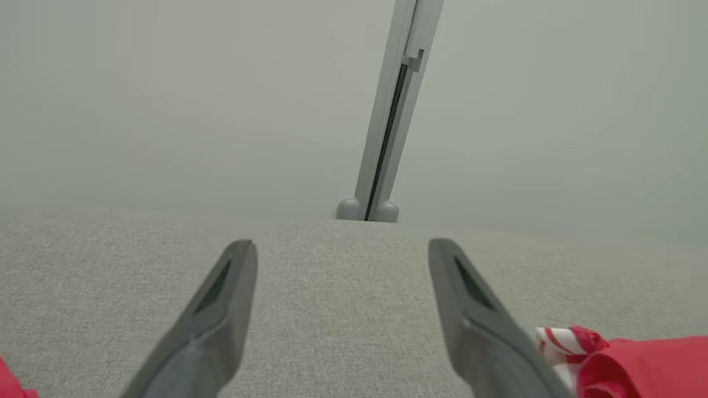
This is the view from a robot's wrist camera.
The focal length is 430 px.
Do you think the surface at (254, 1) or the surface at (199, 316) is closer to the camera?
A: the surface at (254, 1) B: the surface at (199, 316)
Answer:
B
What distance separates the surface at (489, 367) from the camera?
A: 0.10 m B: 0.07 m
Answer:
B
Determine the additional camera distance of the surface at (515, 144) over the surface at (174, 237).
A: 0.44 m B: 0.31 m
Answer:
A
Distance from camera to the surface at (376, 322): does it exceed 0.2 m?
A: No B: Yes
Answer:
B
